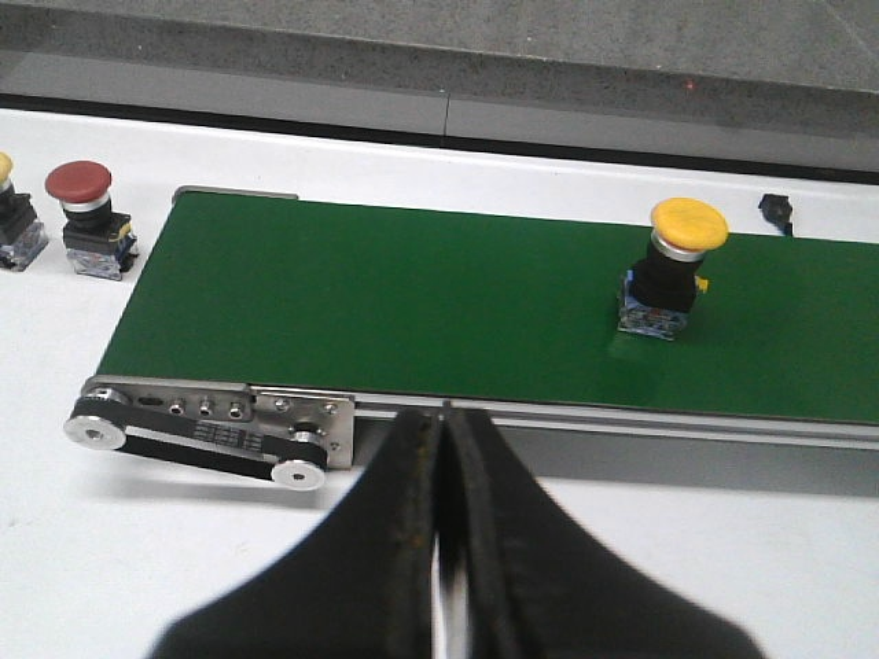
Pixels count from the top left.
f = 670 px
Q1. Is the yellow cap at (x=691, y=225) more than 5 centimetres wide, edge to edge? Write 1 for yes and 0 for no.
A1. 0

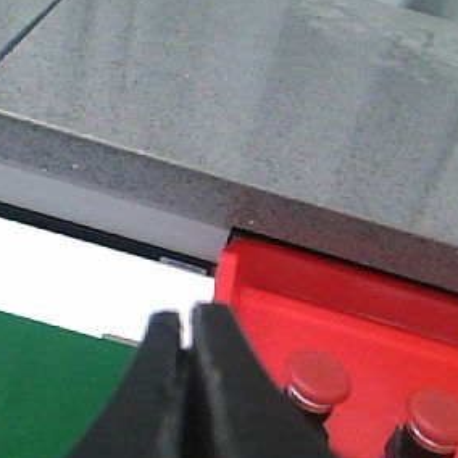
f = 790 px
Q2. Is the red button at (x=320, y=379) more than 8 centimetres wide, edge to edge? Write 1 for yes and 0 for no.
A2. 0

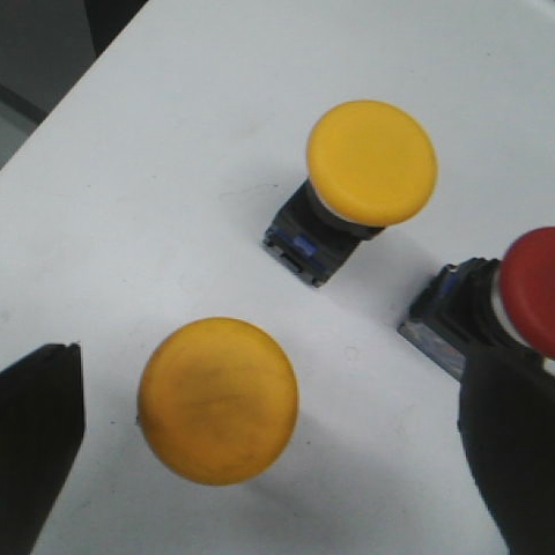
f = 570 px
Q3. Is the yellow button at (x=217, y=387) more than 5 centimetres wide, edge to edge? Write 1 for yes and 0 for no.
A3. 0

